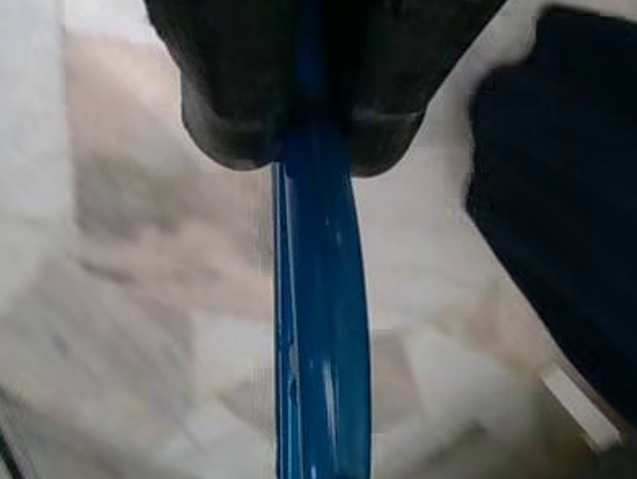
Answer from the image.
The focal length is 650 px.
What's the length of the vector from the point at (254,105) to the point at (184,375), in cm? Use a full sentence.
The Euclidean distance from the point at (254,105) to the point at (184,375) measures 88.1cm.
Which is nearer to us in this shot, the point at (46,227) or the point at (329,227)? Use a full sentence.
Weighing the point at (46,227) against the point at (329,227) for camera distance, the nearer is the point at (329,227).
So which is further, the point at (509,261) or the point at (254,105)? Use a full sentence.
Between the point at (509,261) and the point at (254,105), the object deeper in the scene is the point at (509,261).
Compared to the point at (220,126), how much farther from the lens is the point at (95,189), in cm? Use a full sentence.
Along the optical axis, the point at (95,189) is offset behind the point at (220,126) by 67.0cm.
From the point at (95,189), how far is the point at (509,261), in cm? Tell me briefly.
Straight-line distance, the point at (95,189) to the point at (509,261): 51.5cm.
Straight-line distance, the point at (220,126) to the point at (329,227), in cm? Use a full sentence.
The vector from the point at (220,126) to the point at (329,227) has a length of 1.9cm.
Find the distance between the point at (184,375) and the camera. Use cm. Use a full sentence.
The distance from the camera to the point at (184,375) is 91.2cm.
